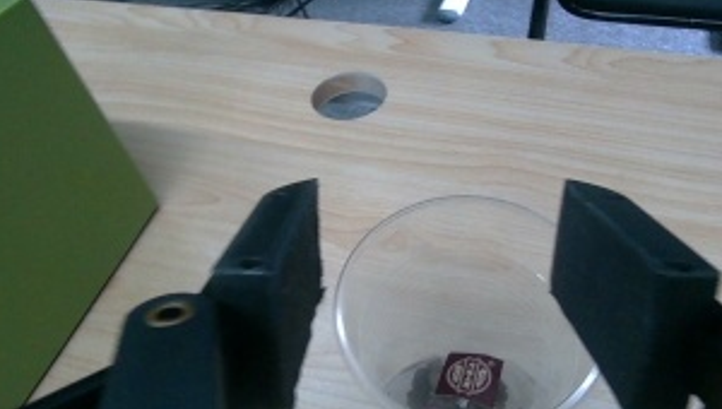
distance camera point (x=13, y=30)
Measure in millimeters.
199 millimeters.
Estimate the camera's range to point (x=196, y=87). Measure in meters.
0.37 meters.
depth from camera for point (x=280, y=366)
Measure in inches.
3 inches.
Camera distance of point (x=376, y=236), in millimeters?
151 millimeters.
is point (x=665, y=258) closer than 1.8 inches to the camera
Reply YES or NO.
NO.
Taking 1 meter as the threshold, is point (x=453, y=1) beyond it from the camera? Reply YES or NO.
YES.
